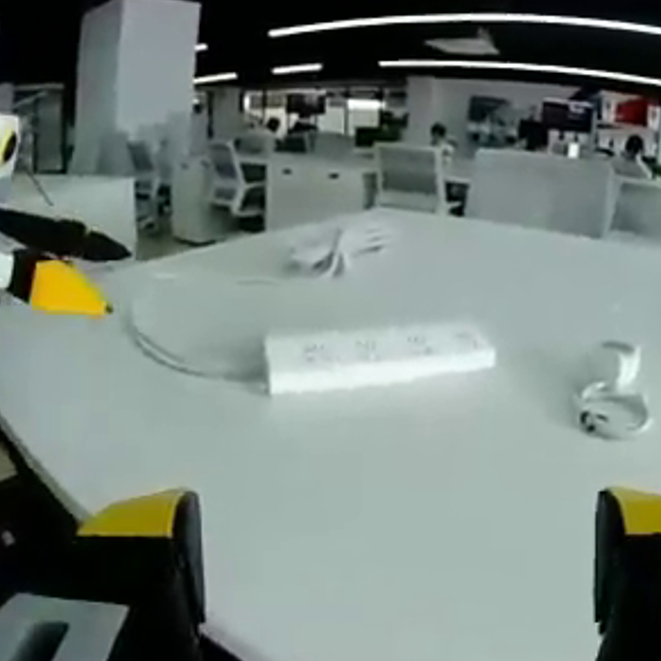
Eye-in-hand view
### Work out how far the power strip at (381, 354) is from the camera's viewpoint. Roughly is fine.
I'd say 40 centimeters.

